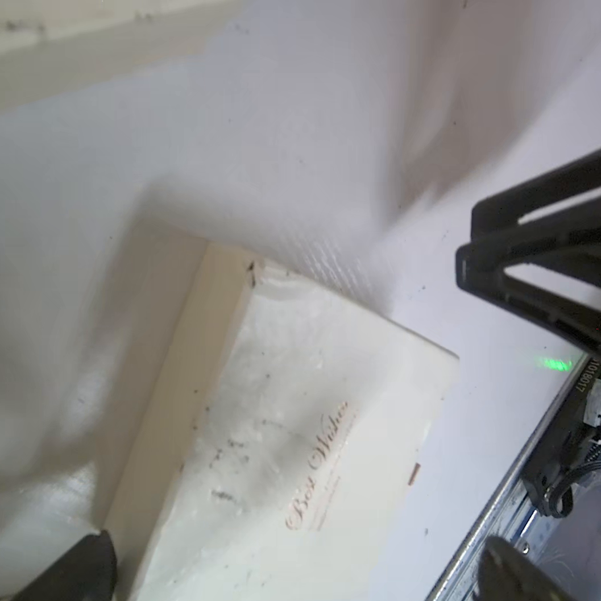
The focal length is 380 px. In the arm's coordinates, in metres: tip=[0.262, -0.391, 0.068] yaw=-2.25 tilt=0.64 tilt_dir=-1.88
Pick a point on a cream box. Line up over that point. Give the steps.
Cream box: pixel (282, 425)
Spot straight below the gripper: (256, 508)
Gap right in the image ≈ 0.008 m
Gap up in the image ≈ 0.023 m
Image right, in the arm's axes = (cos(yaw), sin(yaw)) = (cos(-2.25), sin(-2.25)) = (-0.628, -0.778)
Image up, in the arm's axes = (-sin(yaw), cos(yaw)) = (0.778, -0.628)
Move = gap right × image right + gap up × image up = 0.008 × (-0.628, -0.778) + 0.023 × (0.778, -0.628) = (0.013, -0.021) m
Target = tip + move = (0.262, -0.391) + (0.013, -0.021) = (0.275, -0.412) m
Distance to move = √(0.013² + (-0.021)²) = 0.025 m
Lined up before the move (within 0.02 m)? 0.025 ≥ 0.02, so no
